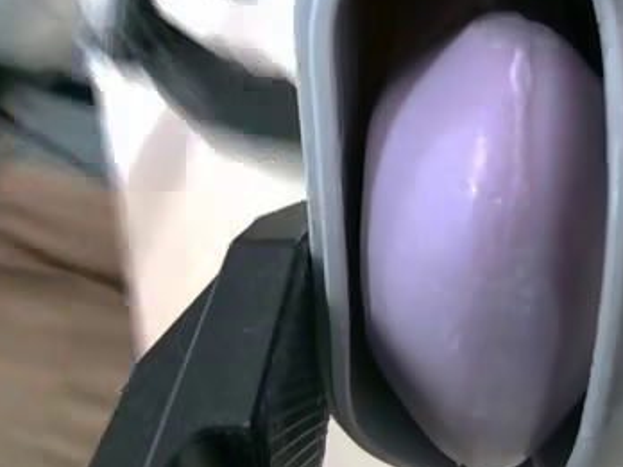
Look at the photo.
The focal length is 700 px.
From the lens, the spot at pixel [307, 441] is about 7 centimetres away.
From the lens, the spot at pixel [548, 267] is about 6 centimetres away.
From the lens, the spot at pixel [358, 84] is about 7 centimetres away.
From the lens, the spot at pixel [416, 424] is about 8 centimetres away.
